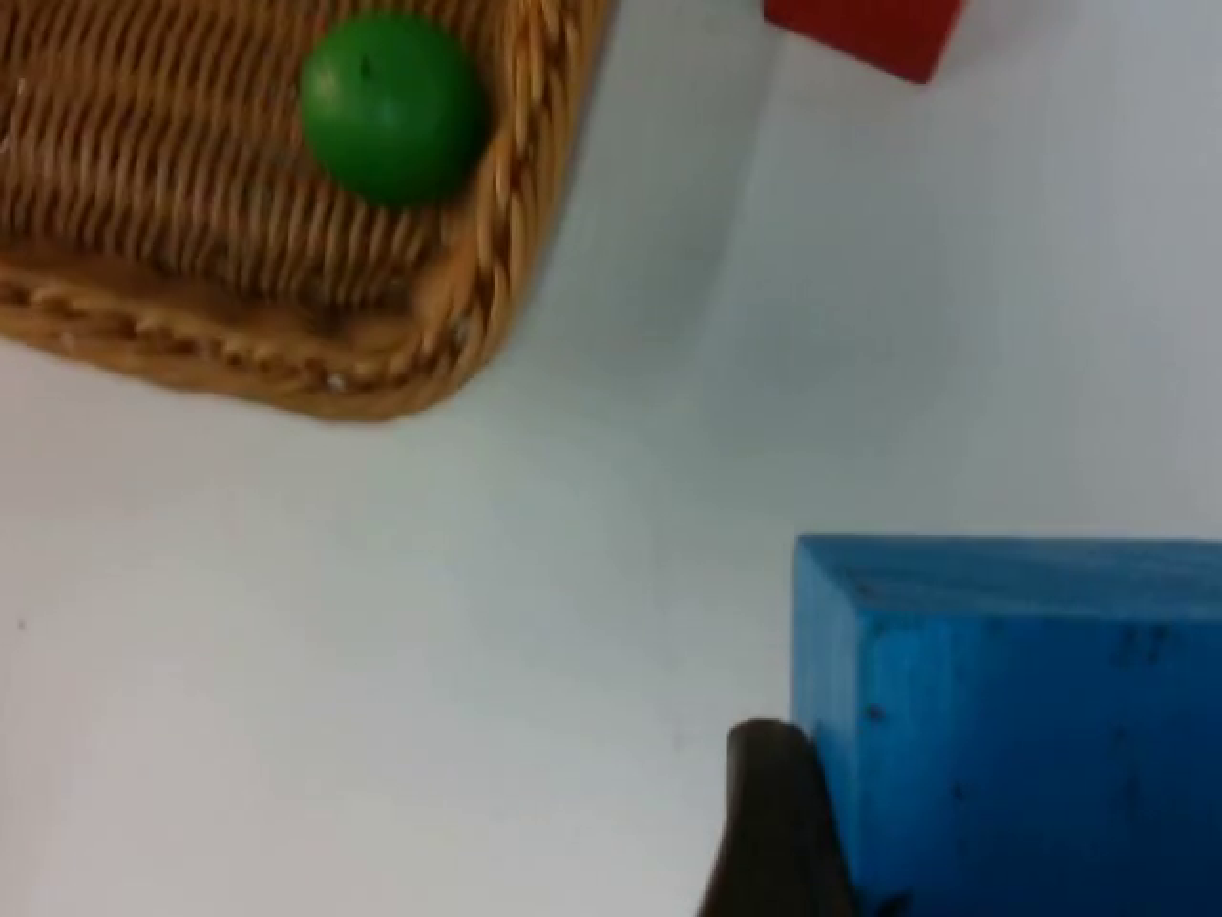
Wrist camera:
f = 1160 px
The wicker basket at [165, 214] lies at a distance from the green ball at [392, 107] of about 7.8 cm.
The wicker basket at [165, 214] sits 30.8 cm from the camera.
